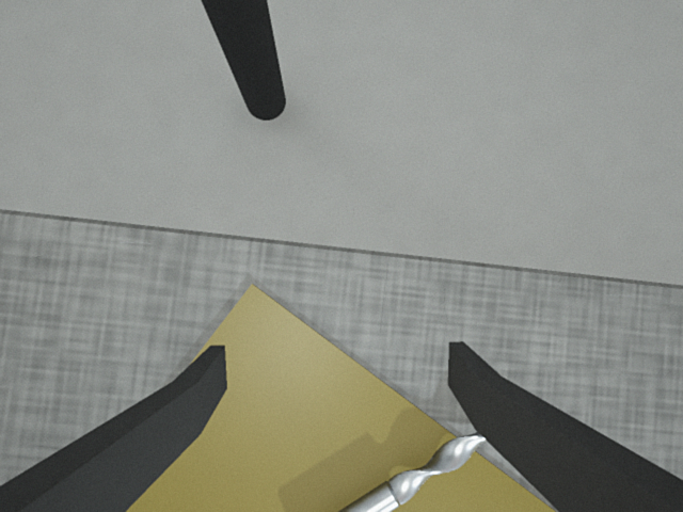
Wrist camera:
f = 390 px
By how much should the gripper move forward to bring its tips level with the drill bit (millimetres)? Looks like 11 mm.
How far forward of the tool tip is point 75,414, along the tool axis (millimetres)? About 20 mm along the axis.
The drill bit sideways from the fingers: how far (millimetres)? 32 mm right, more or less.
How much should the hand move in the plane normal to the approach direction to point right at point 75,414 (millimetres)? You'd go 107 mm left and 29 mm down.
